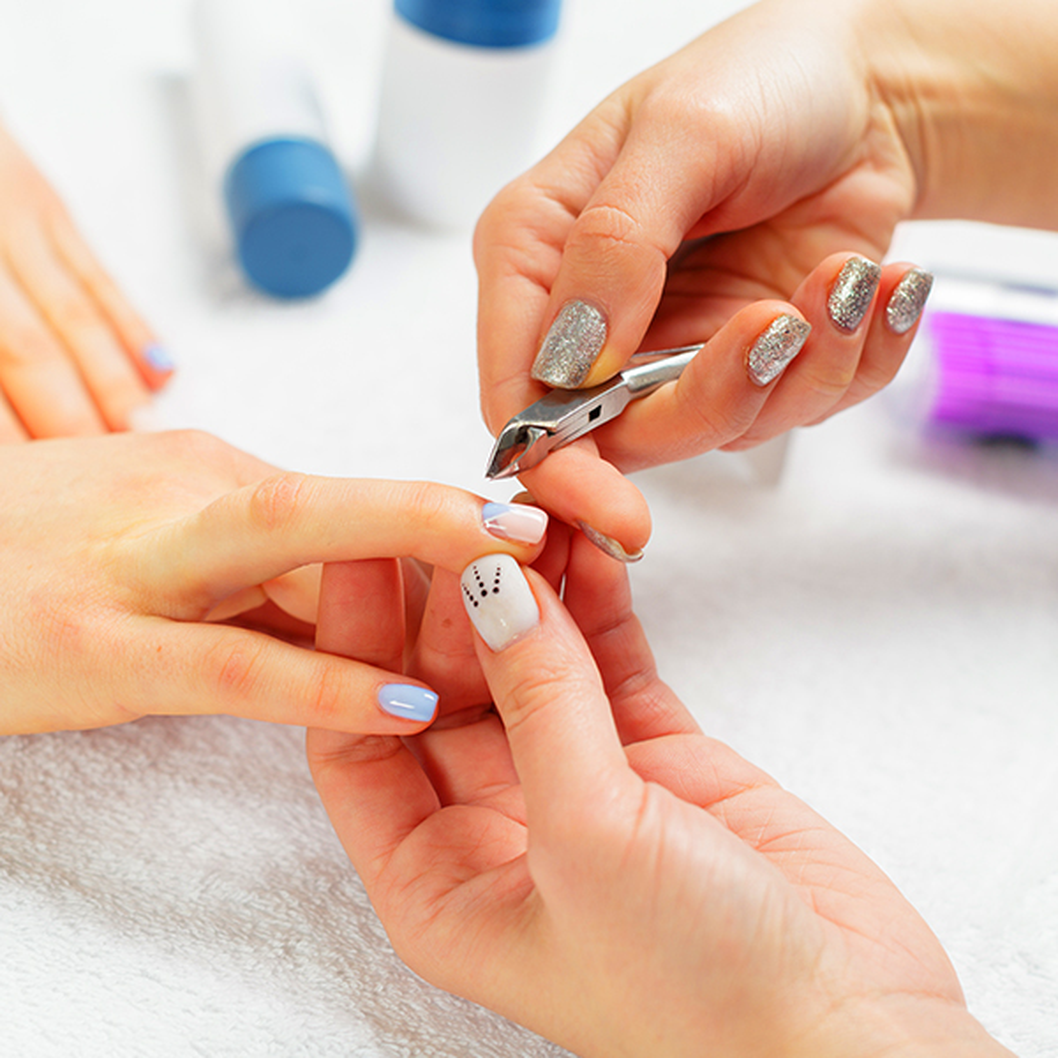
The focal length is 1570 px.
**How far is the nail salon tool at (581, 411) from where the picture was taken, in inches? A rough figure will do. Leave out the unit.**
10

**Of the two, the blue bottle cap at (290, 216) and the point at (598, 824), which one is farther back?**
blue bottle cap at (290, 216)

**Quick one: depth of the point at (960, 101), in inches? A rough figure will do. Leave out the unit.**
13

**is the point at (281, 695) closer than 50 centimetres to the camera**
yep

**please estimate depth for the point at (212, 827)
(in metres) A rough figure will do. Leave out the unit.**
0.27

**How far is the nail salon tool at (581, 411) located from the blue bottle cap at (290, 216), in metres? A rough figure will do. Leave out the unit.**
0.13

